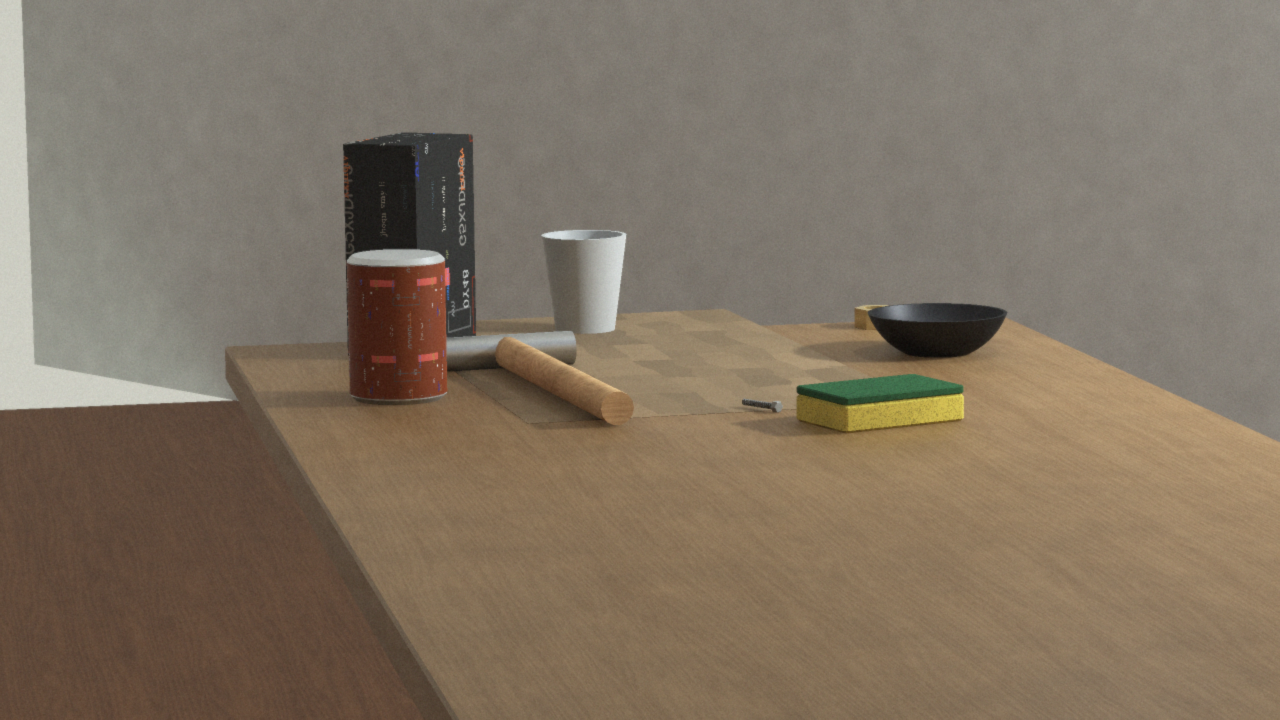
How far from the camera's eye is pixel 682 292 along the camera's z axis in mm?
6412

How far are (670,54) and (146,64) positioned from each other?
1.54 m

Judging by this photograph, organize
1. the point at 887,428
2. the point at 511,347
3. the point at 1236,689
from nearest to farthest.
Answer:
1. the point at 1236,689
2. the point at 887,428
3. the point at 511,347

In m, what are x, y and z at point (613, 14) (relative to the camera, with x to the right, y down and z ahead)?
(-0.047, -0.606, 6.461)

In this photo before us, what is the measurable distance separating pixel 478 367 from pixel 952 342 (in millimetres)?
380

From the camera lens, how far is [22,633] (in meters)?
5.32

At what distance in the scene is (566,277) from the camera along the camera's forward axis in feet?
10.22

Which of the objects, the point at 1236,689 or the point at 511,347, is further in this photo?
the point at 511,347

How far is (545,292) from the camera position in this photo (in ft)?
21.90

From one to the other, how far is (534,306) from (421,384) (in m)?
3.94

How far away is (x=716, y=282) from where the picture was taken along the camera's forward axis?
634.7cm

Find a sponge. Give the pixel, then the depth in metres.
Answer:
(879, 403), 2.630 metres

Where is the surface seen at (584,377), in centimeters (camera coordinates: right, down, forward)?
(-4.1, 1.3, 272.3)

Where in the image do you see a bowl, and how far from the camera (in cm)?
[937,327], 293.9 cm

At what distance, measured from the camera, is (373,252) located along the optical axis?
279.6 centimetres

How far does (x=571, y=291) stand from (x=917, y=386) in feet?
1.74

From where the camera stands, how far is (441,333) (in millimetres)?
2777

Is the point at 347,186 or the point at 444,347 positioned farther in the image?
the point at 347,186

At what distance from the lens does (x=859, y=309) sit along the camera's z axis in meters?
3.14
